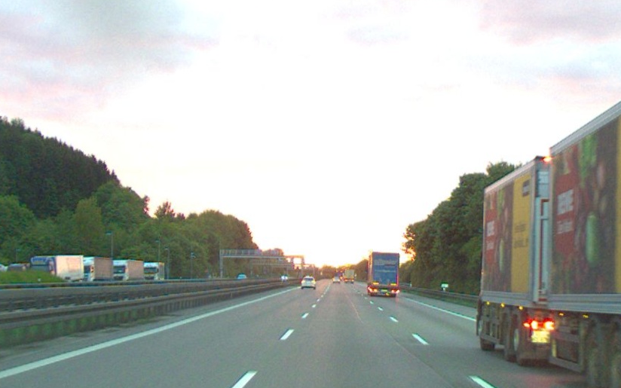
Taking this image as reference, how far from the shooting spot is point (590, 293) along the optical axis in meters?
16.8

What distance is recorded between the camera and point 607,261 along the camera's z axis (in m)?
15.8

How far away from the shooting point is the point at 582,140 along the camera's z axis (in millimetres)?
17756

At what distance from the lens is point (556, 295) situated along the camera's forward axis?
20.2 meters

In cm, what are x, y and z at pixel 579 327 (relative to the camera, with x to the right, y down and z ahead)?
(412, 194, 1843)

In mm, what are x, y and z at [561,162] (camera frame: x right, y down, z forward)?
(4306, -520, 20691)

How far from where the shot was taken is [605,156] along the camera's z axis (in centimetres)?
1618

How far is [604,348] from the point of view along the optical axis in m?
16.4

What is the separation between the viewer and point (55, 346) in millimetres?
27597

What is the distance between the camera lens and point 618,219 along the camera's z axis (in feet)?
50.6

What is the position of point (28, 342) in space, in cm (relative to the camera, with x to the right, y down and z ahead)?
(-608, 307, 2648)

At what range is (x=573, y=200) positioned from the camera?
59.6 feet
